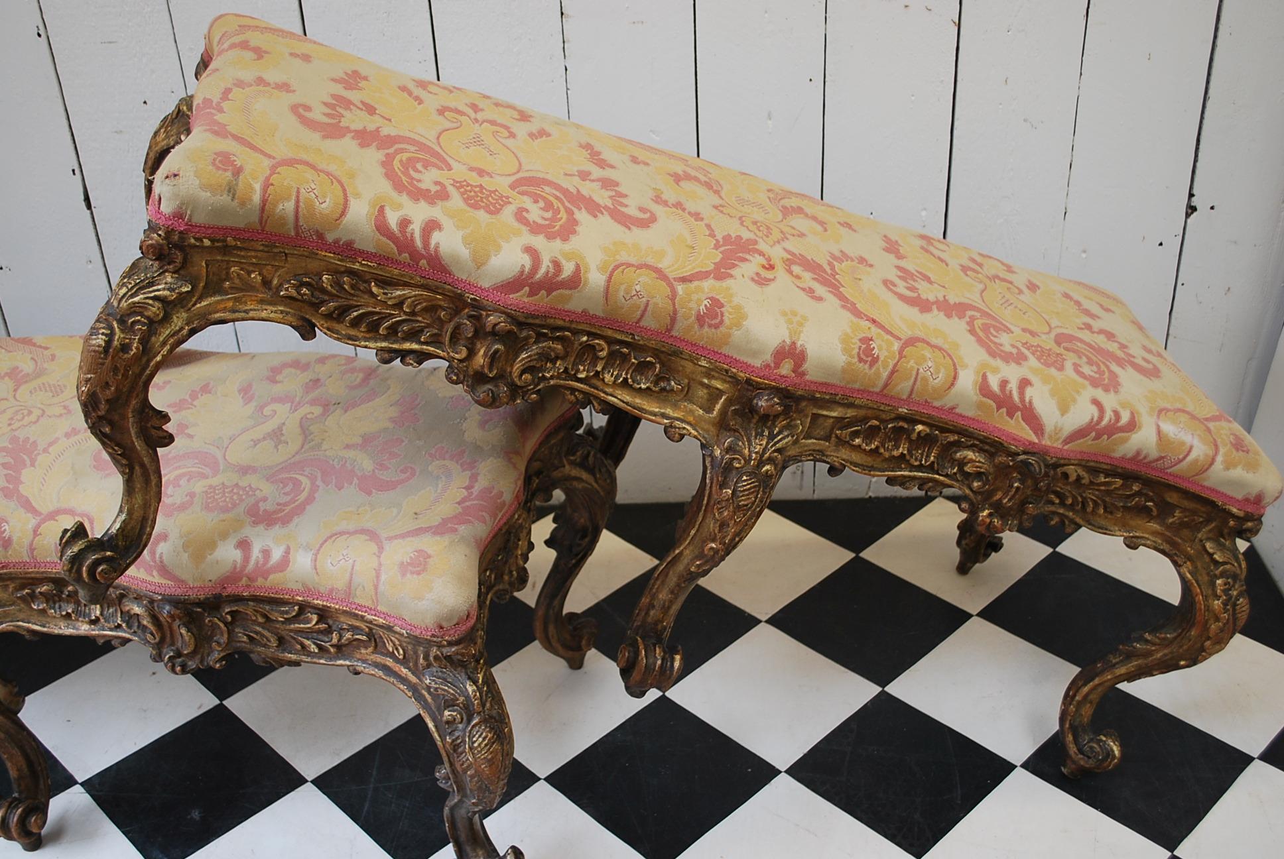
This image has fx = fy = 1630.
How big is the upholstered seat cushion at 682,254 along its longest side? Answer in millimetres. 1168 mm.
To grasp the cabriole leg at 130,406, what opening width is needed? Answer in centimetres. 8.6 cm.
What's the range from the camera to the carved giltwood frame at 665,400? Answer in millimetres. 1669 mm.
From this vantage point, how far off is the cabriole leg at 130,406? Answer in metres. 1.552 m.
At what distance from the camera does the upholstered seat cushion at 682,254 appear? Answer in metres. 1.654 m.
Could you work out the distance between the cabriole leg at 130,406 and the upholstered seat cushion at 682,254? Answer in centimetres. 55.8 cm.
